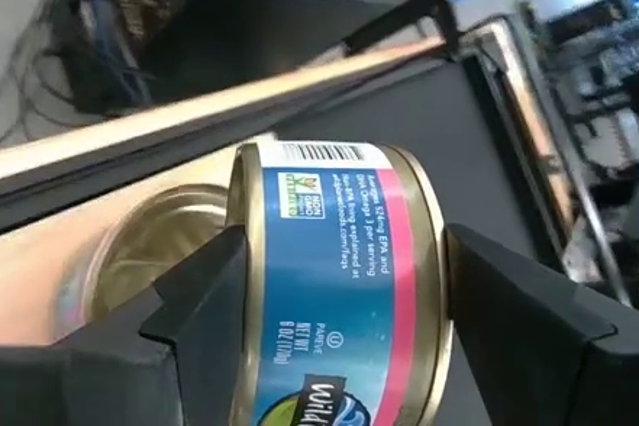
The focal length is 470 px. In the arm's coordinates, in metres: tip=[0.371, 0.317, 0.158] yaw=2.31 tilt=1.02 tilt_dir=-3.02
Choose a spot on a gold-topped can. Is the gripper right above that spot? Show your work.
Gold-topped can: at (144, 252)
Where the gripper would land: (341, 250)
Gap right in the picture: about -0.015 m
Gap up in the picture: about 0.011 m
Picture right, in the arm's axes = (cos(yaw), sin(yaw)) = (cos(2.31), sin(2.31)) = (-0.674, 0.739)
Picture up, in the arm's axes = (-sin(yaw), cos(yaw)) = (-0.739, -0.674)
Move = gap right * picture right + gap up * picture up = -0.015 * (-0.674, 0.739) + 0.011 * (-0.739, -0.674) = (0.002, -0.018) m
New position = tip + move = (0.371, 0.317) + (0.002, -0.018) = (0.373, 0.299) m
Distance to move = sqrt(0.002^2 + (-0.018)^2) = 0.018 m
Lined up (within 0.02 m)? 0.018 < 0.02, so yes
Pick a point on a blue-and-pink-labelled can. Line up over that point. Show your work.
Blue-and-pink-labelled can: at (336, 283)
Where the gripper would land: (341, 250)
Gap right in the picture: about -0.012 m
Gap up in the picture: about -0.010 m
Picture right, in the arm's axes = (cos(yaw), sin(yaw)) = (cos(2.31), sin(2.31)) = (-0.674, 0.739)
Picture up, in the arm's axes = (-sin(yaw), cos(yaw)) = (-0.739, -0.674)
Move = gap right * picture right + gap up * picture up = -0.012 * (-0.674, 0.739) + (-0.010) * (-0.739, -0.674) = (0.015, -0.002) m
New position = tip + move = (0.371, 0.317) + (0.015, -0.002) = (0.386, 0.315) m
Distance to move = sqrt(0.015^2 + (-0.002)^2) = 0.015 m
Lined up before moving (within 0.02 m)? 0.015 < 0.02, so yes
